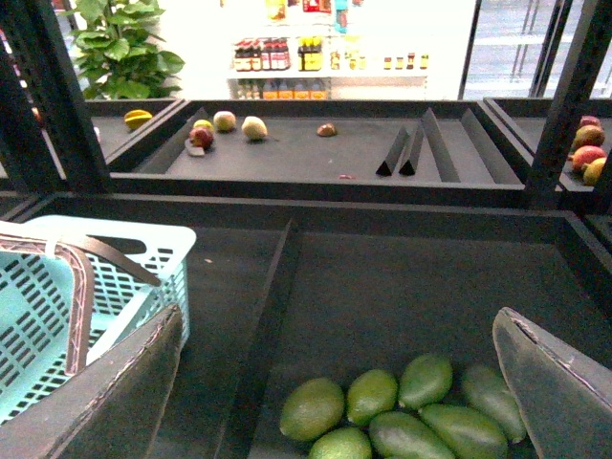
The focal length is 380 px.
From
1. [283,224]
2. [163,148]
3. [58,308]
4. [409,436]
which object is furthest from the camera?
[163,148]

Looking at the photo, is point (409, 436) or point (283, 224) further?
point (283, 224)

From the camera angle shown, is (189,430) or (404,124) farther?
(404,124)

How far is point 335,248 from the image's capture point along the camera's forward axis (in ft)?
2.686

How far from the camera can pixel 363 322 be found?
638mm

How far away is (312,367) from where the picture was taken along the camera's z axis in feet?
1.845

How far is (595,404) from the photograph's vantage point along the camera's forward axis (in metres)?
0.069

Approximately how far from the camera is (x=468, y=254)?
79.1cm

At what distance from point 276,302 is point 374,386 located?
0.220m

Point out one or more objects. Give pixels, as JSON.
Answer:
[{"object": "basket", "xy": [147, 253]}]

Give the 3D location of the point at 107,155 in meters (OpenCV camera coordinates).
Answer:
(-0.582, -0.231, 1.107)

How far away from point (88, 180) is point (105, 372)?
100.9 cm

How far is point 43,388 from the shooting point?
0.533 m

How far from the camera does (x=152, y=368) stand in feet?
0.270

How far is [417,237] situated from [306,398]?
0.486 meters

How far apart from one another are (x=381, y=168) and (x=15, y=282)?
89.6 cm

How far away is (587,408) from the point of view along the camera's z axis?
0.231ft

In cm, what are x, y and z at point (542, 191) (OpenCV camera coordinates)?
(49.0, -8.8, 78.4)
